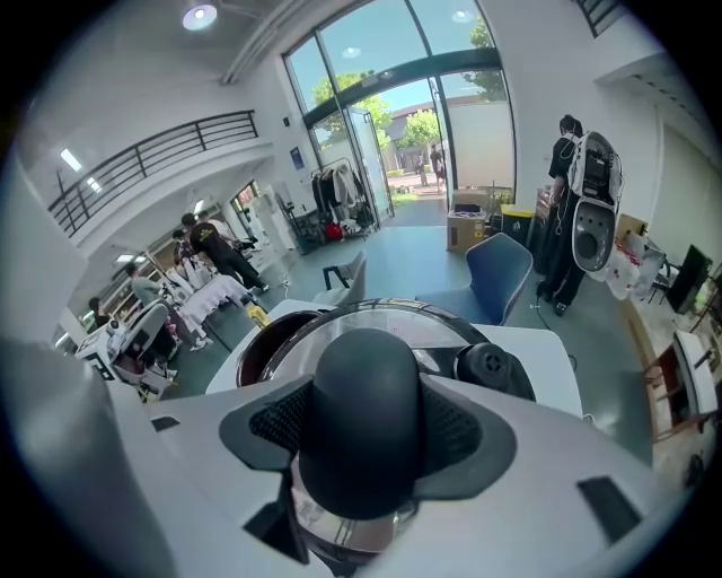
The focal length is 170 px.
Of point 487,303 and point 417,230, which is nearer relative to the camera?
point 487,303

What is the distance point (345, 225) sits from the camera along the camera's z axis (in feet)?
12.61

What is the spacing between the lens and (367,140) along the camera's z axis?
116.47 inches

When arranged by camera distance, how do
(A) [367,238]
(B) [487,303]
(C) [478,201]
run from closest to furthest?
(B) [487,303] → (C) [478,201] → (A) [367,238]

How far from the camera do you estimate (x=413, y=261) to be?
248.6 cm

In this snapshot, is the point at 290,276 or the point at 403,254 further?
the point at 290,276

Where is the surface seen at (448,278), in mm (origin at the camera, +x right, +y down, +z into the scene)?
(1016, -176, 1993)

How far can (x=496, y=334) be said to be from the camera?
47.6 centimetres

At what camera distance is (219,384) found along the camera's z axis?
58.8 centimetres

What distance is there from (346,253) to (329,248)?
724 millimetres

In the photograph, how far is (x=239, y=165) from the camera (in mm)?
3038

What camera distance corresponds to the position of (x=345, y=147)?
2.98 metres

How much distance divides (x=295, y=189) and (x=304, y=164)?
79.8 cm

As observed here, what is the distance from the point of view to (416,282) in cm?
210.1

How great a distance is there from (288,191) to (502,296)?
529.7 centimetres

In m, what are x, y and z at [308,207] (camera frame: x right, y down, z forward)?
(-1.548, -2.293, 4.193)

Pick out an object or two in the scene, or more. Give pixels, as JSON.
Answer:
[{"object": "pot", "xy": [269, 344]}]

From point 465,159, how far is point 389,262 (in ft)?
7.18
